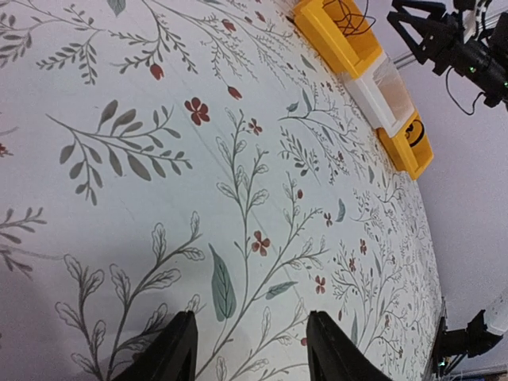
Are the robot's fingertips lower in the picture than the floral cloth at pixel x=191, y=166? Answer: Yep.
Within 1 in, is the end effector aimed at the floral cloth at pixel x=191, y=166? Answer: nope
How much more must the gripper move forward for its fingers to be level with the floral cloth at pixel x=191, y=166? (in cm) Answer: 5.6 cm.
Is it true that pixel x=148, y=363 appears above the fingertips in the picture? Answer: Nope.
